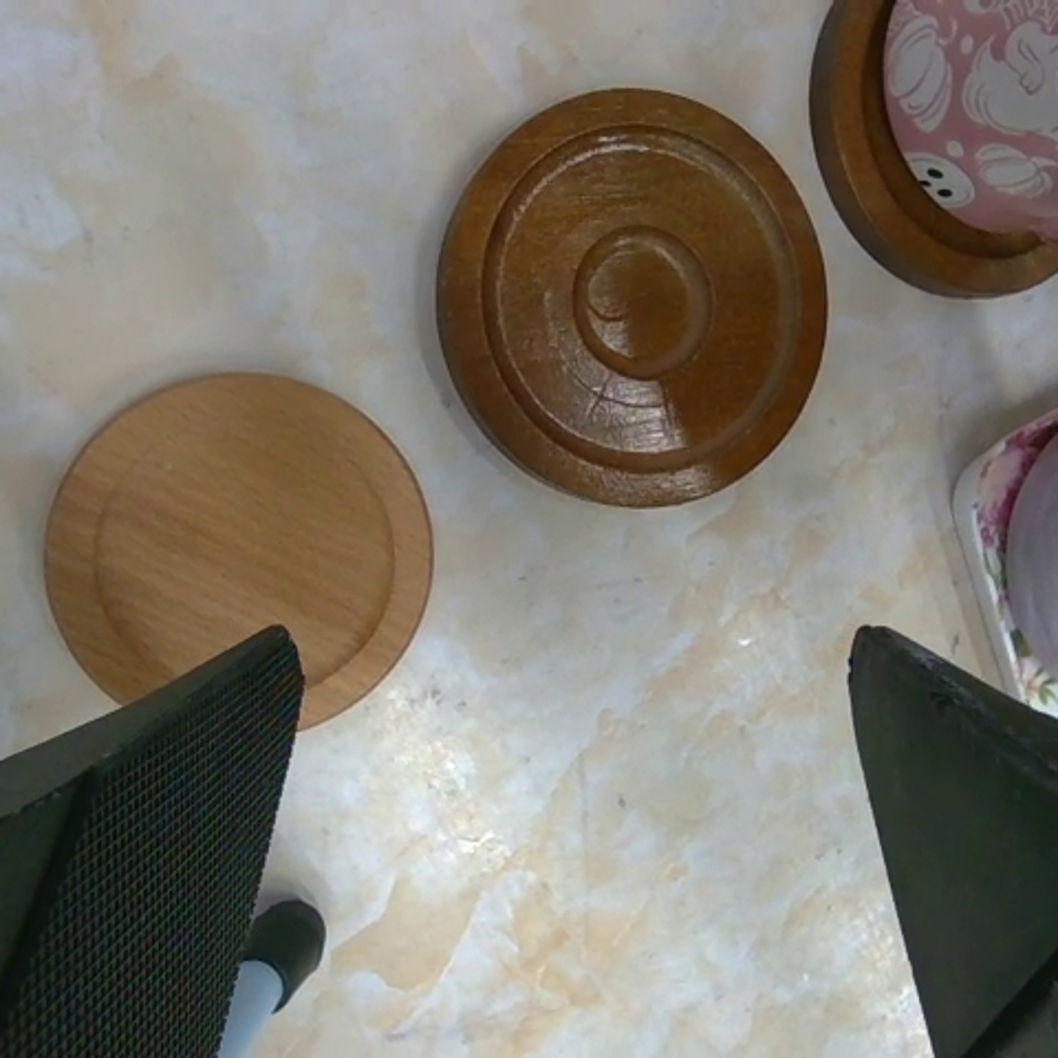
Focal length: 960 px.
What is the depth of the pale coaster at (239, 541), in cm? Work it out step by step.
Actual span ≈ 8.9 cm
Opposite edges: (49, 516), (431, 572)
Apparent span = sqrt((431 - 49)^2 + (572 - 516)^2) = 386 px
Depth = focal length * actual span / apparent span = 960 * 8.9 / 386 = 22.1 cm
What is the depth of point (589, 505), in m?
0.265
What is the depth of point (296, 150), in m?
0.233
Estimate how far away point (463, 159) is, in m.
0.245
